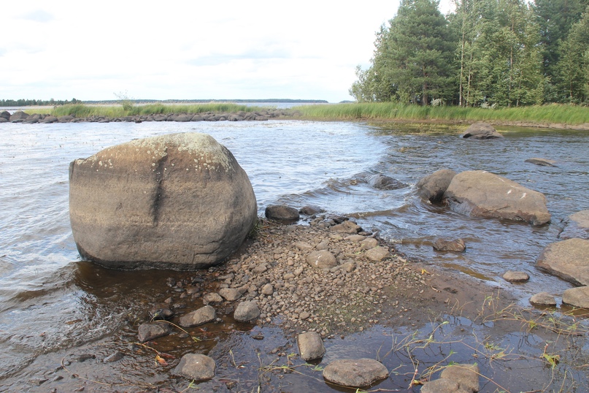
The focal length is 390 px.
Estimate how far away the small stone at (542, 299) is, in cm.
519.5
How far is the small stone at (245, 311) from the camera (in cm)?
493.8
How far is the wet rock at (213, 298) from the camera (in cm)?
537.9
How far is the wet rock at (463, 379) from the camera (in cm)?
377.3
